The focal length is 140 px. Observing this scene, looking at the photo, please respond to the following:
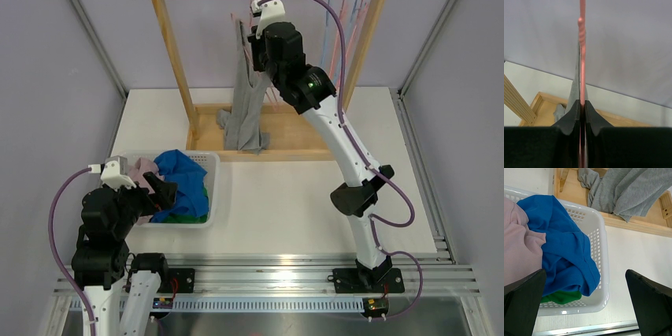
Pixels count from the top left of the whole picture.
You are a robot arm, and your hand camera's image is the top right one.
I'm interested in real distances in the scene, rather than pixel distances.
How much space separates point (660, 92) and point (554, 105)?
1.487ft

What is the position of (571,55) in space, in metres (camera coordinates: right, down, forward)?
(-0.068, -0.113, 0.550)

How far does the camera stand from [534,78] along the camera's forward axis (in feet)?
2.27

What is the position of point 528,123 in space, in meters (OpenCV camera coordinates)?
(-0.233, 0.154, 0.521)

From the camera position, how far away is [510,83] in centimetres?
34.9

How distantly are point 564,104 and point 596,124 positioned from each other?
0.52 metres

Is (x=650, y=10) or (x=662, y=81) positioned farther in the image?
(x=662, y=81)

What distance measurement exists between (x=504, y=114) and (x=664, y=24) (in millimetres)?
660

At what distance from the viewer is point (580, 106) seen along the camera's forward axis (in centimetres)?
12.9

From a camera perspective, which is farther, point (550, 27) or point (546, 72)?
point (546, 72)

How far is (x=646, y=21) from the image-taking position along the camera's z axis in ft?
1.16

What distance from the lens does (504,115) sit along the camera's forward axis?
573 millimetres

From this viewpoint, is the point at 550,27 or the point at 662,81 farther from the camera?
the point at 662,81

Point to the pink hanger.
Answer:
[582,52]

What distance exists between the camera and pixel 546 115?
0.58 metres

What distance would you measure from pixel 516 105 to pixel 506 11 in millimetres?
328

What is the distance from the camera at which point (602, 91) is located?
26.34 inches

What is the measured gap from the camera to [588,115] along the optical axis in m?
0.10
